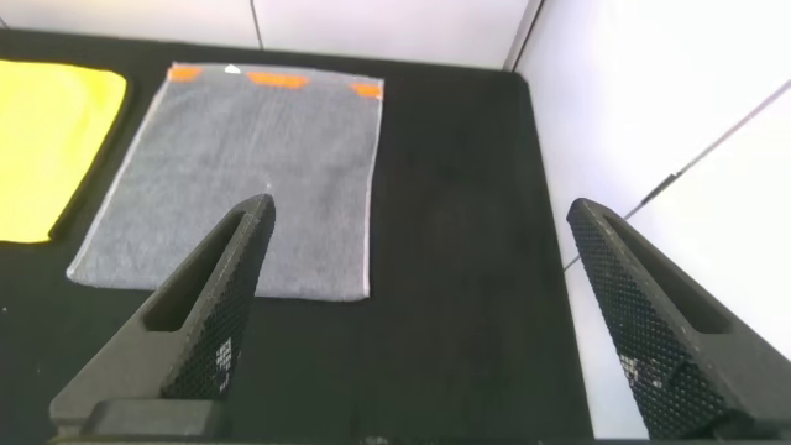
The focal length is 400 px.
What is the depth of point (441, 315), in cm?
45.1
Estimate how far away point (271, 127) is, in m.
0.556
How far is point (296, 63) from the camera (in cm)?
62.9
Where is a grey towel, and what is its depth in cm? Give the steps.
Location: (235, 179)
Opposite edges: (117, 171), (371, 190)
Size in pixels = sqrt((371 - 117)^2 + (190 - 171)^2) = 255 px
Actual size ≈ 32.5 cm
Distance = focal length * actual size / size in pixels = 400 * 32.5 / 255 = 51.0 cm
